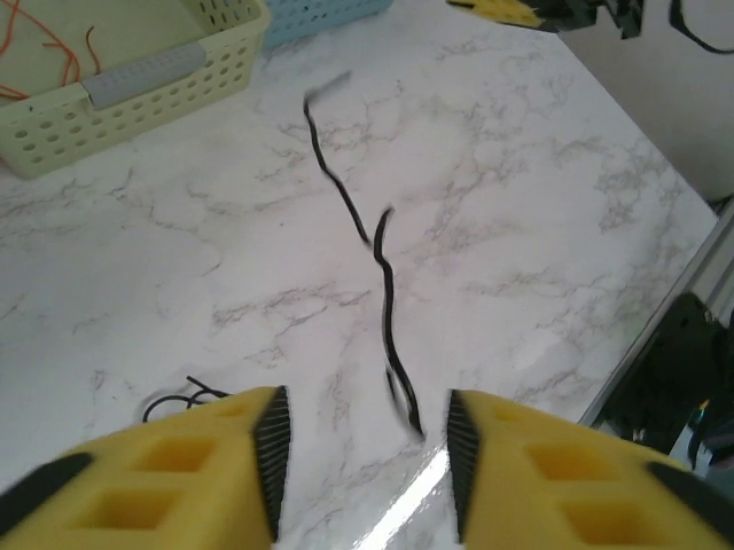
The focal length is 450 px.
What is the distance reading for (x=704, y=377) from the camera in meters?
0.40

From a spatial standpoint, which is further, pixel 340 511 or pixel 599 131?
pixel 599 131

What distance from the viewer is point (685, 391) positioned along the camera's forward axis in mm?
415

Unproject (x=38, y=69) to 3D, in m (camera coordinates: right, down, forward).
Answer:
(-0.250, -0.157, 0.339)

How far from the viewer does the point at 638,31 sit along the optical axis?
248 millimetres

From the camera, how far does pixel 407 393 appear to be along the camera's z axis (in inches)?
13.91

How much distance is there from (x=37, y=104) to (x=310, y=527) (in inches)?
12.24

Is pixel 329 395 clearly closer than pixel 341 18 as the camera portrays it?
Yes

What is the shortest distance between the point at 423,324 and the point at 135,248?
0.23 metres

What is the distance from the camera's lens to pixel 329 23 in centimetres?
44.2

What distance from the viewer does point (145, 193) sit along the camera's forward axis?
0.34 m

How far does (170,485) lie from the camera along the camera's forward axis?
0.06 metres

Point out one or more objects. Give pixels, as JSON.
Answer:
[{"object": "loose black cable", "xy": [389, 285]}]

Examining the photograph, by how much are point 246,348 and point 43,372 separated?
0.414 feet

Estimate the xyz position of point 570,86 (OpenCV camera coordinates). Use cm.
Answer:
(25.6, -23.4, 55.2)

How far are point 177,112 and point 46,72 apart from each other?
9.9cm

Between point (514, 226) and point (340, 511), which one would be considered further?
point (514, 226)

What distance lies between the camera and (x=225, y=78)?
359 millimetres
